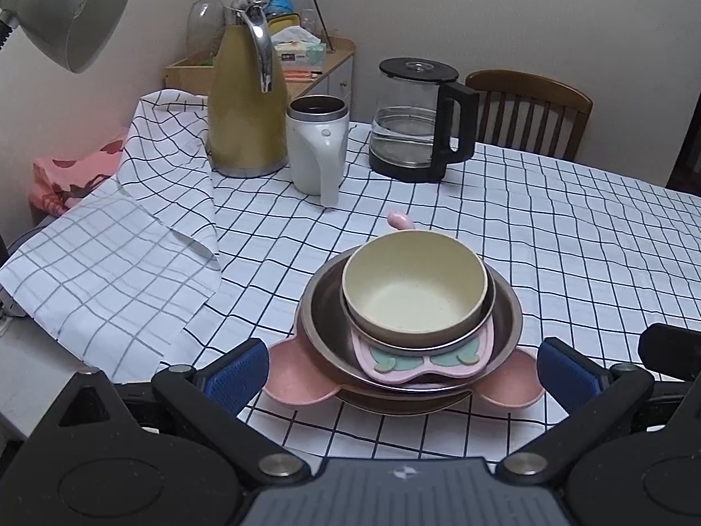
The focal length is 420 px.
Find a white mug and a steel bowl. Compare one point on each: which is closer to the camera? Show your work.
White mug: pixel (317, 127), depth ≈ 53.7 cm
Steel bowl: pixel (325, 326), depth ≈ 33.1 cm
Comparison: 33.1 < 53.7
Answer: steel bowl
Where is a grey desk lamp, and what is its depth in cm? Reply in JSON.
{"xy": [87, 12], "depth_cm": 30.0}
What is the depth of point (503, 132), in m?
1.417
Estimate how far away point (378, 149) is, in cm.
66.9
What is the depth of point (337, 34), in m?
1.292
